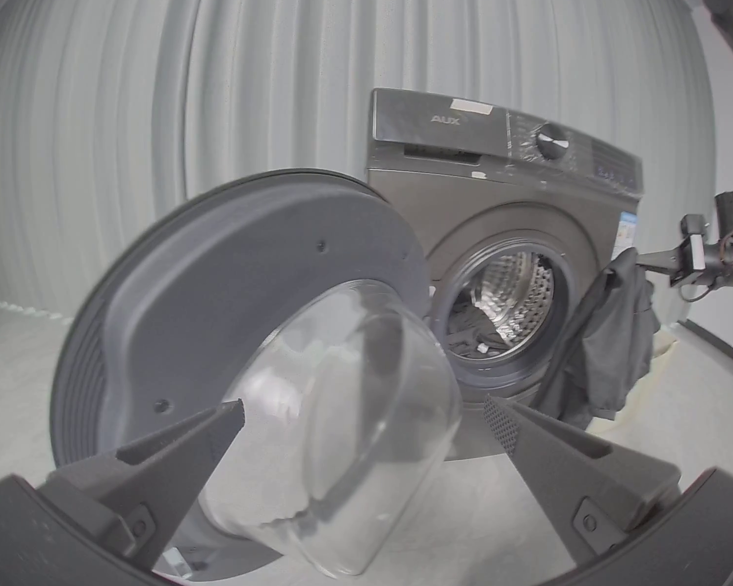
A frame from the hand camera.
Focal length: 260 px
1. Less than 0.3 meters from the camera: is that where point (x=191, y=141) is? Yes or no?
No.
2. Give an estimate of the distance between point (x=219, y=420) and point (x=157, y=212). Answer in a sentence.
The distance is about 1.075 meters.
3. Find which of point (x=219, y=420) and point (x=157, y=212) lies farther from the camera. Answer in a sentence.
That would be point (x=157, y=212).
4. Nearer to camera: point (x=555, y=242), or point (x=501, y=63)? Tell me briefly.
Point (x=555, y=242).
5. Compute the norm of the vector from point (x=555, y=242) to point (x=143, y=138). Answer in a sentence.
I'd say 1.307 meters.
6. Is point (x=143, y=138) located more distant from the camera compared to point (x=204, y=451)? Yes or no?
Yes.
